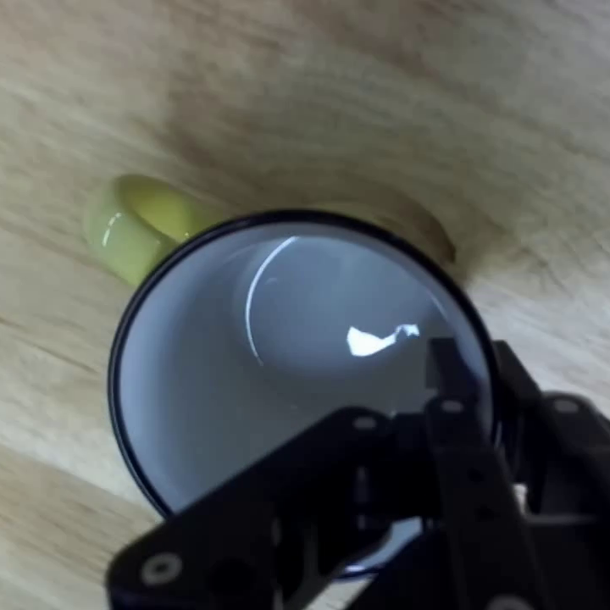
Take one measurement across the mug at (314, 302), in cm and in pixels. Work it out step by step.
True size ≈ 8.8 cm
Edge pixels: (112, 353), (443, 270)
Size in the image = √((443 - 112)² + (353 - 270)²) = 341 px
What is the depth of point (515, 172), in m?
0.209
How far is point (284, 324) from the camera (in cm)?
21.2
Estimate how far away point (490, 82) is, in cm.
20.2
